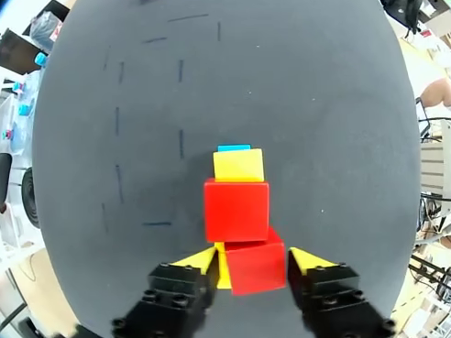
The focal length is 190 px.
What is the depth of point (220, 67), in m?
0.20
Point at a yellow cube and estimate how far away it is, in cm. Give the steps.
Pixel: (235, 166)
Opposite edges: (215, 168), (262, 164)
Size in pixels = sqrt((262 - 215)^2 + (168 - 164)^2) = 47 px
Real size ≈ 3.0 cm
Depth = focal length * real size / size in pixels = 190 * 3.0 / 47 = 12.1 cm
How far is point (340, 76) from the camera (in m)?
0.22
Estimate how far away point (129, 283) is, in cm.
19.5
